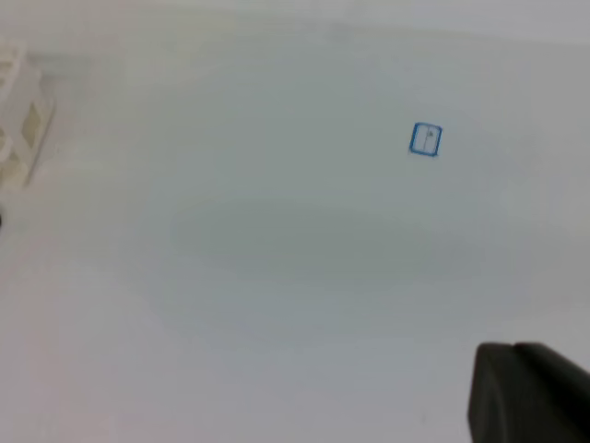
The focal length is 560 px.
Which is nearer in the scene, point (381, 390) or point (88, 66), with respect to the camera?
point (381, 390)

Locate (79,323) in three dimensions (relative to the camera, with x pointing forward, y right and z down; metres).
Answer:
(0.393, -0.143, 0.060)

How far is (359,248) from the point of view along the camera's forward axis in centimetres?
45.1

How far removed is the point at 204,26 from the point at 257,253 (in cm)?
27.8

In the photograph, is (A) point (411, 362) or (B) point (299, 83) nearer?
(A) point (411, 362)

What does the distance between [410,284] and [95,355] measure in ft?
0.78

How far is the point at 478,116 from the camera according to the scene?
1.773 feet

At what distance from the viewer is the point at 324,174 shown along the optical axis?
1.607ft

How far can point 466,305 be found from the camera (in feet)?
1.42

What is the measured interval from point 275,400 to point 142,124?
0.27 meters

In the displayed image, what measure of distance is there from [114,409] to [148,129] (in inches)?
9.73

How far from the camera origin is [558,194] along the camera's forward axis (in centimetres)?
49.9

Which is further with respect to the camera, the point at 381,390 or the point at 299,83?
the point at 299,83

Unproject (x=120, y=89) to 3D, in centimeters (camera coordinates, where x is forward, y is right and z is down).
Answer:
(52.3, -15.3, -13.7)

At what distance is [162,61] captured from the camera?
550 millimetres

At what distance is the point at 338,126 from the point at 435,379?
0.24 m

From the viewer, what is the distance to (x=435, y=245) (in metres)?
0.46

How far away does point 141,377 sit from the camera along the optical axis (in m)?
0.38

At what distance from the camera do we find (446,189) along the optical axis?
1.608ft

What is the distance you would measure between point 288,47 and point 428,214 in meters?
0.23

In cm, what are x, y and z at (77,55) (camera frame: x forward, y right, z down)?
(54.5, -19.9, -17.5)
